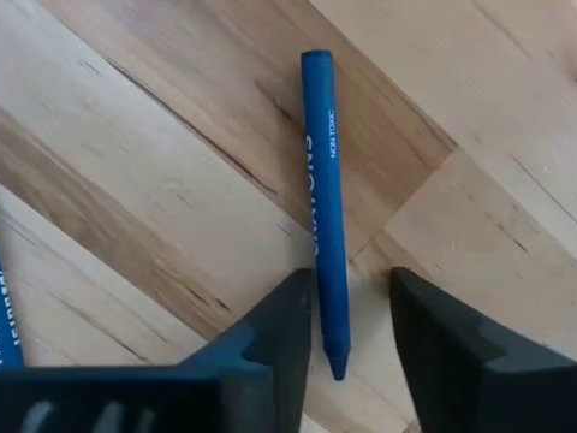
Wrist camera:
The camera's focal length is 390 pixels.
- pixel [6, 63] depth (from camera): 10.0 cm
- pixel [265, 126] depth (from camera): 10.0 cm
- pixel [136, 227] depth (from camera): 10.7 cm
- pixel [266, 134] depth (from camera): 10.0 cm
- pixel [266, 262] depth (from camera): 10.7 cm
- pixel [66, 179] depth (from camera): 10.6 cm
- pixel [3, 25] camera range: 9.9 cm
